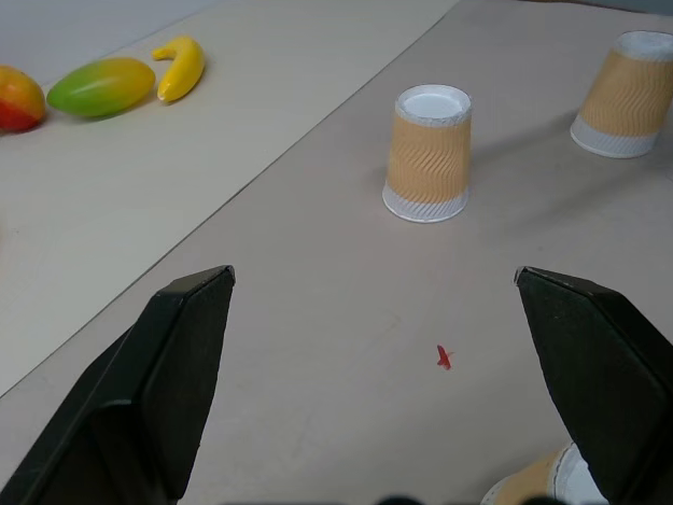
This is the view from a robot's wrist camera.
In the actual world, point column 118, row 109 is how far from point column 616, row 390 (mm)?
Looks like 546mm.
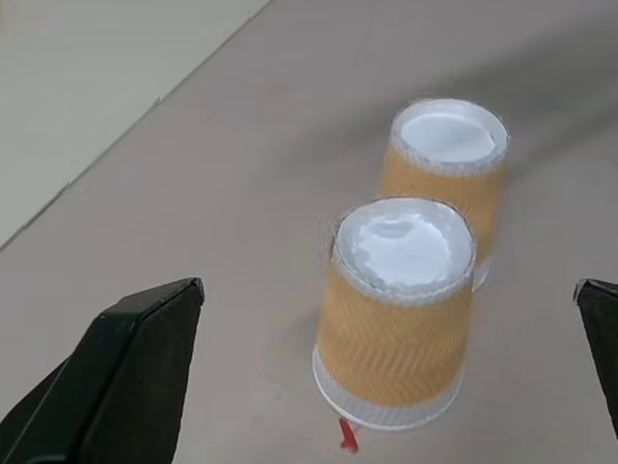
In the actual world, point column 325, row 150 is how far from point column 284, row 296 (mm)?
Looks like 124mm.
